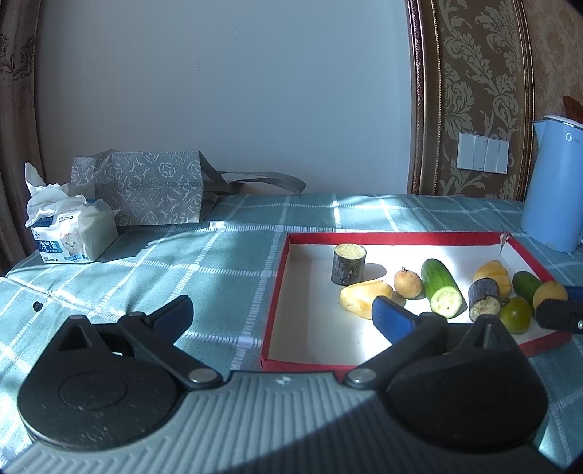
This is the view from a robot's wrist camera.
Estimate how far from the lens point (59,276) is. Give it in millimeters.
296
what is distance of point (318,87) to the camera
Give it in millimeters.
587
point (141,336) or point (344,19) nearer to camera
point (141,336)
